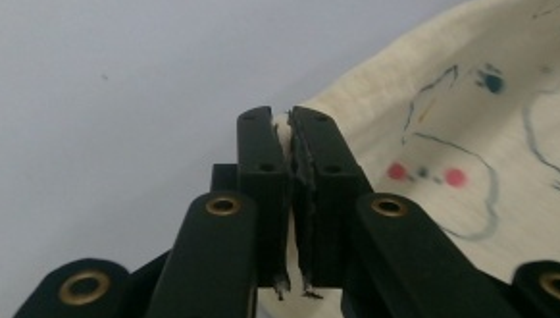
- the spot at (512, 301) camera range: 0.064 m
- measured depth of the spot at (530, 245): 0.168 m
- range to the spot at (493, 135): 0.195 m
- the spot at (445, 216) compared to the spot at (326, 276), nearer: The spot at (326, 276)
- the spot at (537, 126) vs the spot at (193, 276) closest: The spot at (193, 276)
